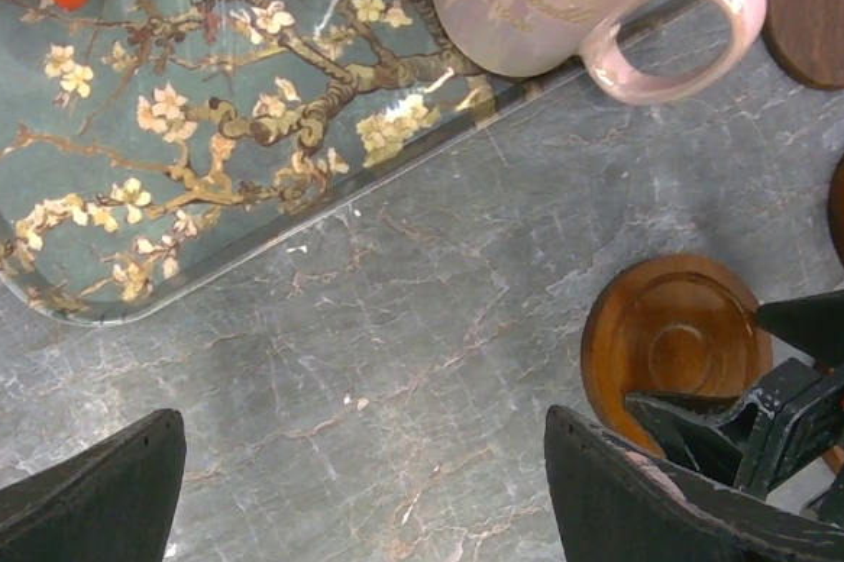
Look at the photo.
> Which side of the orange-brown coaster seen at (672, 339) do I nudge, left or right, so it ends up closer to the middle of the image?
Right
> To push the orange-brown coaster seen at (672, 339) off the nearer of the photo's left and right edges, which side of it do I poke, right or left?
Left
